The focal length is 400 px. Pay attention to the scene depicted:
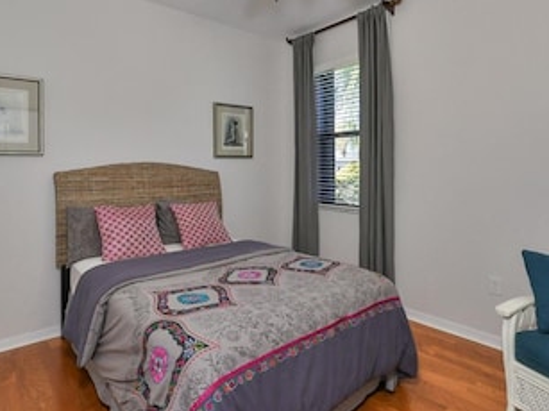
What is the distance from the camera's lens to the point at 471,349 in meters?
2.87

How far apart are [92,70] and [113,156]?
2.24 feet

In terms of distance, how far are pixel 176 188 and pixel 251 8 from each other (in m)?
1.74

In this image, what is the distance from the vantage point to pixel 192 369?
1486 mm

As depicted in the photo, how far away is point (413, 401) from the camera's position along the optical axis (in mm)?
2269

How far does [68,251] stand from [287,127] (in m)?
2.44

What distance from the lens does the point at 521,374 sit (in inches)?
78.5

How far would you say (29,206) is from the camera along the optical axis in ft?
9.22

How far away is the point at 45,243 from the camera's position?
2.91 meters

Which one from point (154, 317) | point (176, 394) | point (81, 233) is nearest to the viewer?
point (176, 394)

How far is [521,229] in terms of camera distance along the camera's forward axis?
2.71 m

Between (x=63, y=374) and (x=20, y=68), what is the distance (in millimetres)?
2023

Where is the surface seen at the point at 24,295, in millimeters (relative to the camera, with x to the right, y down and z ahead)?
(-1758, 606, 2843)

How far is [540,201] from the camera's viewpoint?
260 cm

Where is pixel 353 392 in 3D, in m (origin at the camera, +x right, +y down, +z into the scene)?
(0.37, 0.87, 2.03)

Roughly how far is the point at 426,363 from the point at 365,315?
2.84ft

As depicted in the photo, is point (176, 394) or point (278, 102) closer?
point (176, 394)

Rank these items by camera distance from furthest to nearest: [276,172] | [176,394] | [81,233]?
[276,172] → [81,233] → [176,394]

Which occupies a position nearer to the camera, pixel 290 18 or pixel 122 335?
pixel 122 335

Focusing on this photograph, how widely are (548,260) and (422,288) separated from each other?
4.32 feet

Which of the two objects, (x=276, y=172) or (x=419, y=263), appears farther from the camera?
(x=276, y=172)

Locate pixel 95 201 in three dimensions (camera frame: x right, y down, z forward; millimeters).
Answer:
(-1374, -59, 3042)

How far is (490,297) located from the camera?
288 centimetres
